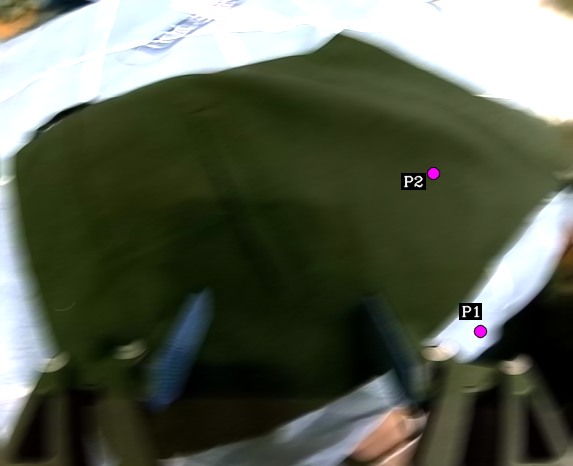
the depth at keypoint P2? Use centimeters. ~17.0 cm
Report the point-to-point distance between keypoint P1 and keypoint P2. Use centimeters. ~11.3 cm
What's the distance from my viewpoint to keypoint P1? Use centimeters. ~14.9 cm
